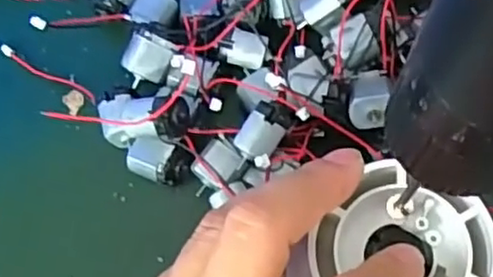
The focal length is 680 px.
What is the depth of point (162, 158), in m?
0.273
